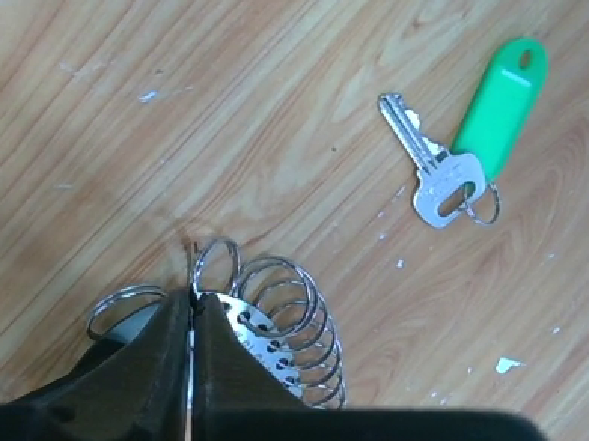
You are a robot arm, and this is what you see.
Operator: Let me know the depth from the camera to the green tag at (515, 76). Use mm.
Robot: 180 mm.
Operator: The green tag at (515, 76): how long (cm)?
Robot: 4 cm.
